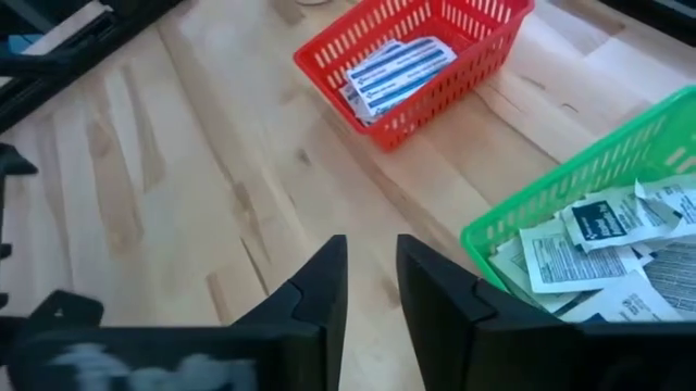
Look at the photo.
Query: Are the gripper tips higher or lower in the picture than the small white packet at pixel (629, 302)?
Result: higher
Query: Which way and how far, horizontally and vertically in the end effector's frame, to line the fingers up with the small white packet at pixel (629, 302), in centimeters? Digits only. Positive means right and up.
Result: [12.2, -4.9]
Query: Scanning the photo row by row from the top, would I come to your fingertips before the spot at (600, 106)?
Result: no
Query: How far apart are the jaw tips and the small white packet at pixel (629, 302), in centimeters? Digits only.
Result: 13.7
